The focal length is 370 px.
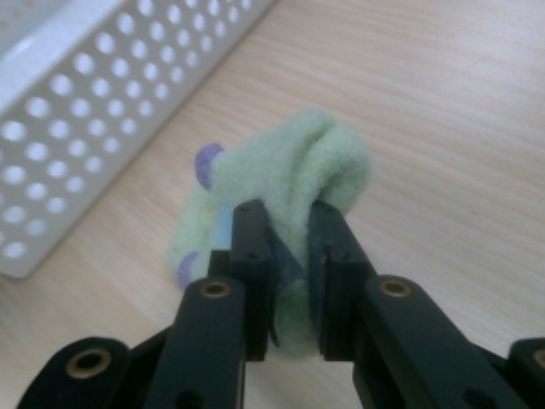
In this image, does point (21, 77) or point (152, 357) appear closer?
point (152, 357)

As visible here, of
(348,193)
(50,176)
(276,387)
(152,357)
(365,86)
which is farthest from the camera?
(365,86)

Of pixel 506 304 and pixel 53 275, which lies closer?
pixel 506 304

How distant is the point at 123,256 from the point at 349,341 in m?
0.150

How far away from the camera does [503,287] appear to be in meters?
0.158

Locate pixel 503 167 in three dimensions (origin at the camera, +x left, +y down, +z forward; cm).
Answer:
(-10.9, -1.7, 18.2)

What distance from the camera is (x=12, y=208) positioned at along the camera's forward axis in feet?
0.562

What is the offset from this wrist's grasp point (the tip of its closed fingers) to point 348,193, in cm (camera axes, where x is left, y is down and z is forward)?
(-2.4, -1.0, 1.6)

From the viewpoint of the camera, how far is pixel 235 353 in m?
0.056

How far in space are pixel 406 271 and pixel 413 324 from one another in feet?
0.364

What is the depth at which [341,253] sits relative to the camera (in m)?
0.080

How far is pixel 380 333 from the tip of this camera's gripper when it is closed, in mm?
53

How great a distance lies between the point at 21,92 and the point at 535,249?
22.9 cm

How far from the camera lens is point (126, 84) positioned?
0.194 m

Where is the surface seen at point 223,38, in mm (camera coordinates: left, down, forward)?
(32, -108, 238)

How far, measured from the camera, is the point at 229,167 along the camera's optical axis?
0.143m

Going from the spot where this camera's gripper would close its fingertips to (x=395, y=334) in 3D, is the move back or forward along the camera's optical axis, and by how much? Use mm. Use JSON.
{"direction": "back", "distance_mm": 52}

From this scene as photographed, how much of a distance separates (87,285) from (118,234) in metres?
0.031

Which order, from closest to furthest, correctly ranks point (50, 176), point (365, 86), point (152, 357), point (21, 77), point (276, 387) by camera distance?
point (152, 357), point (276, 387), point (50, 176), point (365, 86), point (21, 77)

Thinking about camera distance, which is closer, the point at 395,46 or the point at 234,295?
the point at 234,295

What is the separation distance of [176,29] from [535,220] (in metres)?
0.202

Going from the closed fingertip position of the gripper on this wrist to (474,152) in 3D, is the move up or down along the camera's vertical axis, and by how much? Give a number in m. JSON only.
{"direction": "up", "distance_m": 0.032}

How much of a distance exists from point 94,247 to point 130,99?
0.085 m

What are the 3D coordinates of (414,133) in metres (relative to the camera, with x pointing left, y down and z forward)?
(-0.074, -0.037, 0.198)

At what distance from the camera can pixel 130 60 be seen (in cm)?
18.9

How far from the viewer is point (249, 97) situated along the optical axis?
9.03 inches

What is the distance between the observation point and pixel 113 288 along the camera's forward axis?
18.7 centimetres
